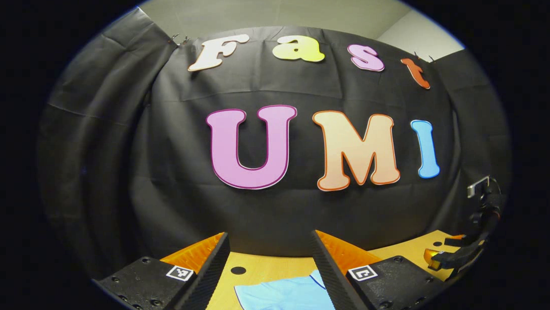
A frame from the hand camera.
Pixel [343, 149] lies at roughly 48.0 cm from the camera.
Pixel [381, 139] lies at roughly 47.4 cm from the camera.
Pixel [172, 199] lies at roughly 51.8 cm from the camera.
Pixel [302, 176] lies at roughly 48.5 cm from the camera.
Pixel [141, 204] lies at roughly 48.7 cm from the camera.
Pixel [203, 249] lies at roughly 9.6 cm from the camera.
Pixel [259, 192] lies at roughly 49.4 cm from the camera.
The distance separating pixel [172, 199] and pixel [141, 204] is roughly 18.2 cm.
